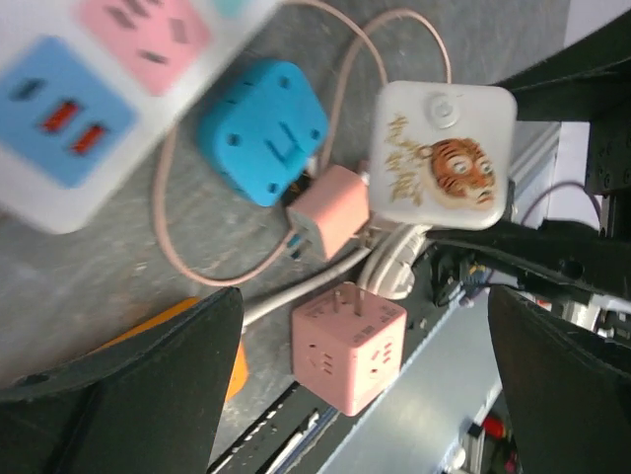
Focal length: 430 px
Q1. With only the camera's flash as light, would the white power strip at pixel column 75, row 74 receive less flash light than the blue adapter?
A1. No

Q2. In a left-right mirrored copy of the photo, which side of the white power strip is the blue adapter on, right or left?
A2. Left

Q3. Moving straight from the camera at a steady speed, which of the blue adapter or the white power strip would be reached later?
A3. The blue adapter

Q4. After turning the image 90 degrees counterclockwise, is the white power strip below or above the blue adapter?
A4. Below

